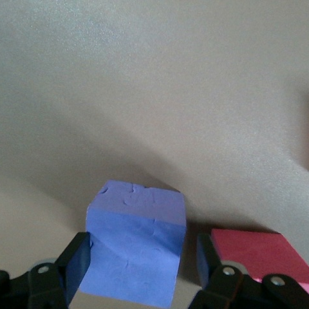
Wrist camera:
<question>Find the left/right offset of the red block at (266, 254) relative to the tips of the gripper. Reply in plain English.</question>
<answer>8.7 cm right, roughly.</answer>
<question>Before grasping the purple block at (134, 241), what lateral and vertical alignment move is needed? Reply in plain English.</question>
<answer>The move is 0.4 cm left and 1.2 cm up.</answer>
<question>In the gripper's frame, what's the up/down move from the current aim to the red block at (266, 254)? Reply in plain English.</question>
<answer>Shift 0.8 cm down to line up.</answer>
